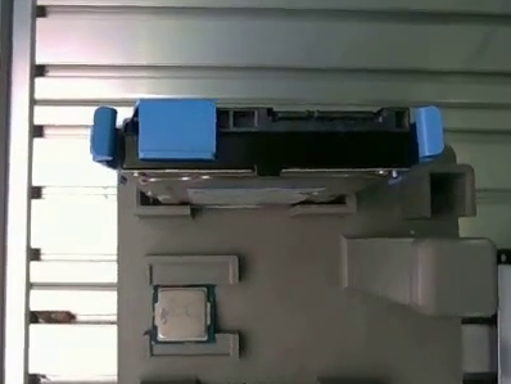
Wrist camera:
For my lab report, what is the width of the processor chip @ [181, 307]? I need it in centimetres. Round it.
Close to 3 centimetres.
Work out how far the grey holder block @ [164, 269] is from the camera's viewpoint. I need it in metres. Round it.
It's about 0.31 metres away.
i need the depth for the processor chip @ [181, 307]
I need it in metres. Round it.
Its depth is about 0.31 metres.
